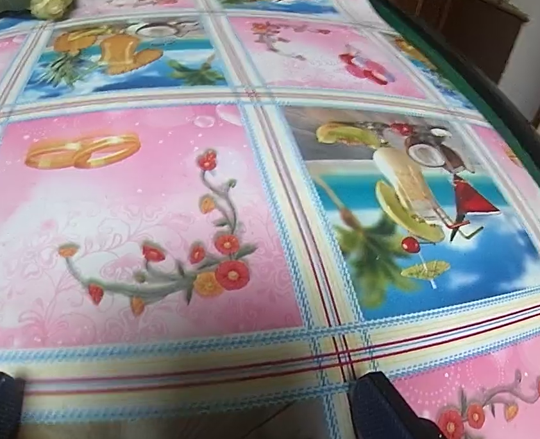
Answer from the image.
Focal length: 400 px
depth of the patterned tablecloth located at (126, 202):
0.148 m
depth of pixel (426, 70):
0.301 m
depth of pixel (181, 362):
0.111 m
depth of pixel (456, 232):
0.173 m
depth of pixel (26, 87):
0.196 m
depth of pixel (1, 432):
0.074 m
